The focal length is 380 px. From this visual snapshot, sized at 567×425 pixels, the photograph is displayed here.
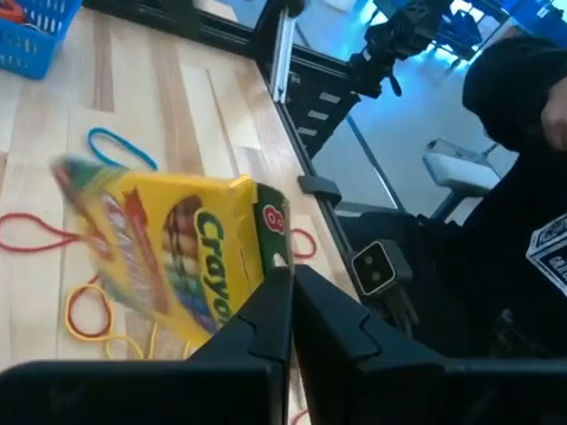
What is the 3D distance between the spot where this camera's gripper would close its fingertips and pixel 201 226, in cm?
3.2

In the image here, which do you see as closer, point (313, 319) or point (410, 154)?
point (313, 319)

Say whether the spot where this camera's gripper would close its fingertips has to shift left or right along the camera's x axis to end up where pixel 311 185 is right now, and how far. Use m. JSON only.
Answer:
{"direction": "right", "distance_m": 0.030}

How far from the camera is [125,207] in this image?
13.0 cm

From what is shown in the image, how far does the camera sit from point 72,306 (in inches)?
9.94

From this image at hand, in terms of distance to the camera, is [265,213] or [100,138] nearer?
[265,213]

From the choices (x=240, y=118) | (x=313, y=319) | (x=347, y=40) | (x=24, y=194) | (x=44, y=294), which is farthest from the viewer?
(x=347, y=40)

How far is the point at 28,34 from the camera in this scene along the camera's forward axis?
0.329 meters

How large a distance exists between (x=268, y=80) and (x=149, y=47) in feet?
0.620

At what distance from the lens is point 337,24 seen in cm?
384.1

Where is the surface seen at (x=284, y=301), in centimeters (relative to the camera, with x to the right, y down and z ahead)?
(0.0, 1.9, 8.0)

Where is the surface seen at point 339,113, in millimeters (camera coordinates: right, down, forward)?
(110, -197, 776)

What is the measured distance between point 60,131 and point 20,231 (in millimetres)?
120

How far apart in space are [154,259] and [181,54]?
18.88 inches

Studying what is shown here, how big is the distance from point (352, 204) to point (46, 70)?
5.923 feet

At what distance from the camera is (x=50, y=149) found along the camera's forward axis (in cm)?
32.5

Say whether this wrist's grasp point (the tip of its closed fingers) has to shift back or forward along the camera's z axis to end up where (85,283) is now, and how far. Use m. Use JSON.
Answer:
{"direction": "forward", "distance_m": 0.157}

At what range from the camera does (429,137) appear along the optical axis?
3.188 meters

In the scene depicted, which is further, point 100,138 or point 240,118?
point 240,118

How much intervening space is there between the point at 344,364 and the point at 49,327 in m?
0.244

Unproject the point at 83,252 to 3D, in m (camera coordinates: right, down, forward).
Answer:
(-0.152, 0.030, 0.280)

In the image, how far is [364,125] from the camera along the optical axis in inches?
108.10

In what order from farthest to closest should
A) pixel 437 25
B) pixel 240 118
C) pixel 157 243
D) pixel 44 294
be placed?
pixel 437 25 → pixel 240 118 → pixel 44 294 → pixel 157 243

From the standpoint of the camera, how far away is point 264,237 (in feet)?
0.351

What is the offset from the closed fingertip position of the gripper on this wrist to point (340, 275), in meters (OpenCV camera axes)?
(0.056, 0.046, 0.297)

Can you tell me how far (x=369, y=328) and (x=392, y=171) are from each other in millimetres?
2535

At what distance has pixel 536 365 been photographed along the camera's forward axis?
0.121 ft
